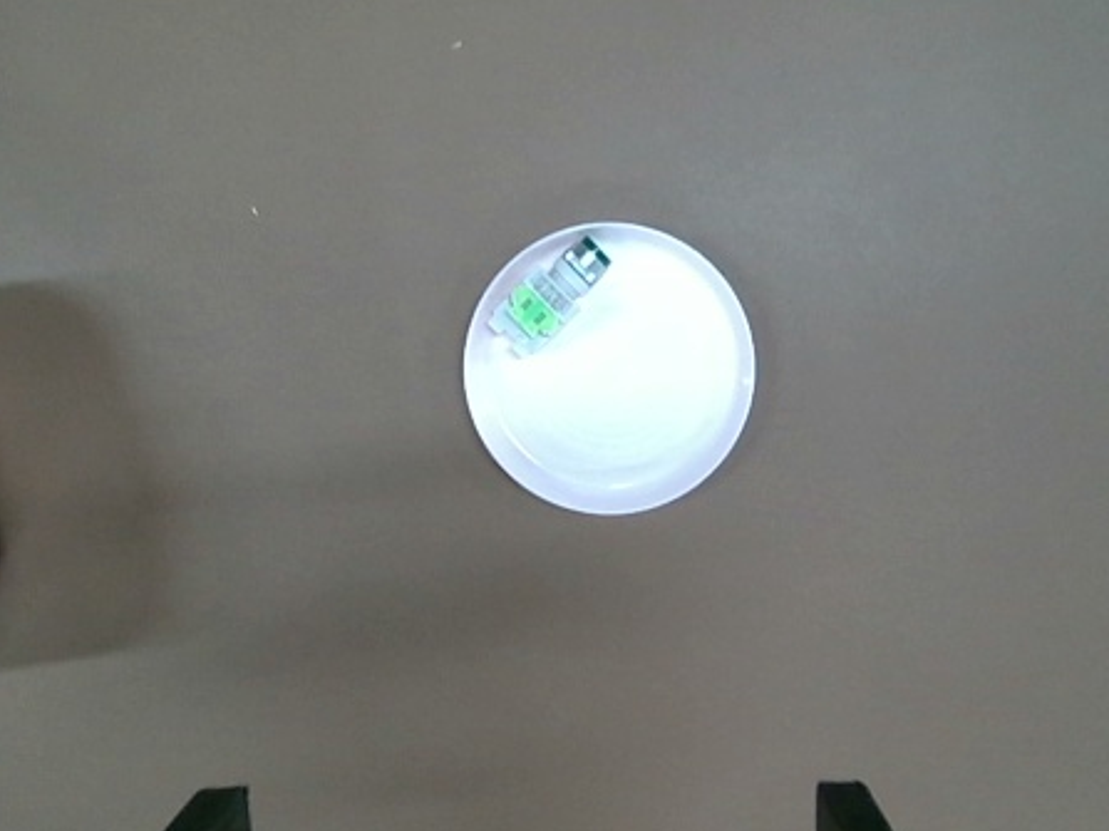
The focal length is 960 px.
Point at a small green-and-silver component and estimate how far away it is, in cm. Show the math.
Position in the image: (539, 301)
Edges: (509, 338), (600, 246)
Size in the image = √((600 − 509)² + (338 − 246)²) = 129 px
Physical size ≈ 8.0 cm
Depth = focal length × physical size ÷ size in the image = 960 × 8.0 ÷ 129 = 59.5 cm
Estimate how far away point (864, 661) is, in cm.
64.8
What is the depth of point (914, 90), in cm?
59.3
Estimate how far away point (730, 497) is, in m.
0.64
